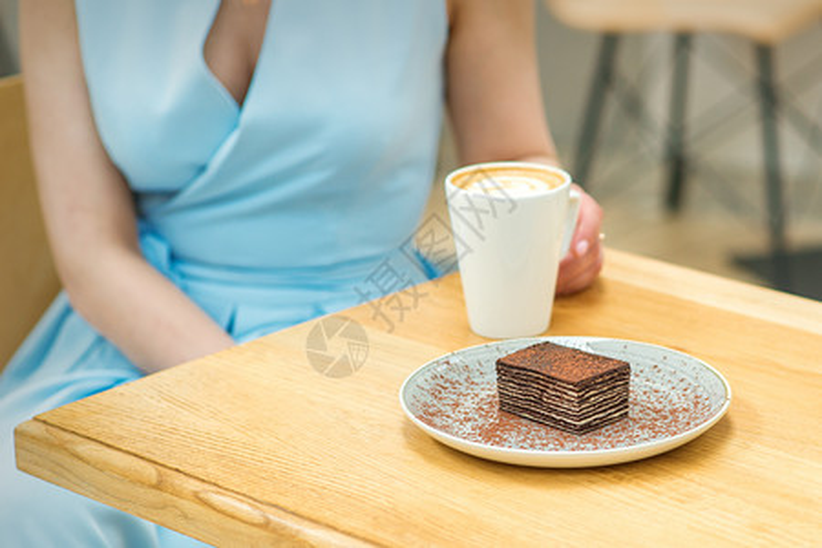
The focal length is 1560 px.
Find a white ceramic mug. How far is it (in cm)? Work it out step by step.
Pixel: (510, 242)
Edges: (508, 337), (514, 163)
Apparent size = sqrt((514 - 508)^2 + (337 - 163)^2) = 174 px
Actual size: about 12.4 cm
Depth = focal length * actual size / apparent size = 1560 * 12.4 / 174 = 111.2 cm
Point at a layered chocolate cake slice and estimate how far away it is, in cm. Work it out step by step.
Pixel: (563, 388)
Edges: (497, 377), (627, 397)
Apparent size = sqrt((627 - 497)^2 + (397 - 377)^2) = 132 px
Actual size: about 8.1 cm
Depth = focal length * actual size / apparent size = 1560 * 8.1 / 132 = 95.7 cm
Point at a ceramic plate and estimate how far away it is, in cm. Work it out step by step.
Pixel: (528, 442)
Edges: (404, 410), (729, 402)
Apparent size = sqrt((729 - 404)^2 + (410 - 402)^2) = 325 px
Actual size: about 20.5 cm
Depth = focal length * actual size / apparent size = 1560 * 20.5 / 325 = 98.4 cm
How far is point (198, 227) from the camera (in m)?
1.424
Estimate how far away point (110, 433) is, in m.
0.982
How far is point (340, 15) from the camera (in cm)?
138.6
